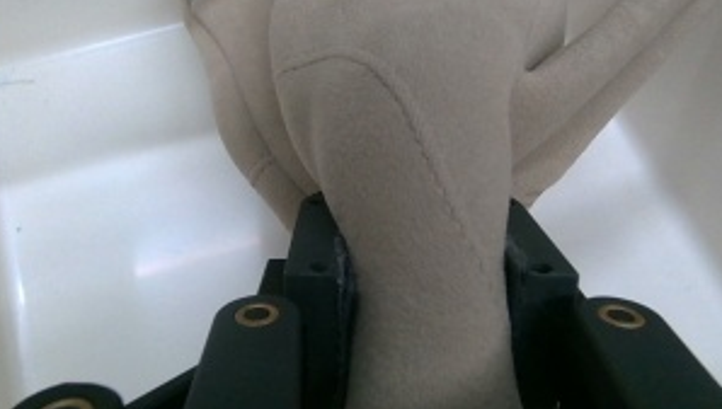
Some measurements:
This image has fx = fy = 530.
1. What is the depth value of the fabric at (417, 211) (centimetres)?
Approximately 8.4 cm.
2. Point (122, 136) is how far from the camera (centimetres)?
It's 17.7 cm away.
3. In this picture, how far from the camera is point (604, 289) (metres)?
It's about 0.168 m away.
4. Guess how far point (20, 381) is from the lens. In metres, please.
0.150 m, roughly.
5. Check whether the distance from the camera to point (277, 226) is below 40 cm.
Yes
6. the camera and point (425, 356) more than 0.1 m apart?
No
